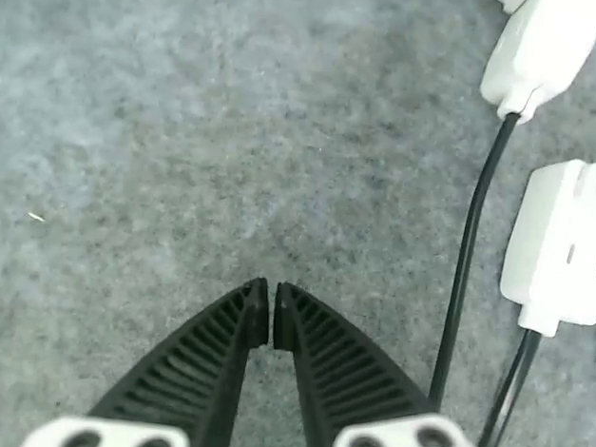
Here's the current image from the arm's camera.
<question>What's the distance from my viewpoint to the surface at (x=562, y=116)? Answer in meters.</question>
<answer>0.159 meters</answer>
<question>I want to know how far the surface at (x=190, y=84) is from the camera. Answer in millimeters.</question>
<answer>136 millimeters</answer>
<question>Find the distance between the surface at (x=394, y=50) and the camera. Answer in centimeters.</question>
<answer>14.9 centimeters</answer>
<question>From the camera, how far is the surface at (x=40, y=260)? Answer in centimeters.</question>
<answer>12.7 centimeters</answer>
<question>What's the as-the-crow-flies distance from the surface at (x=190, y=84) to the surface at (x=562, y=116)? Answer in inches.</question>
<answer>5.2 inches</answer>
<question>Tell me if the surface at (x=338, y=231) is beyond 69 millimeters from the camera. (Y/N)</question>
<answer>Y</answer>
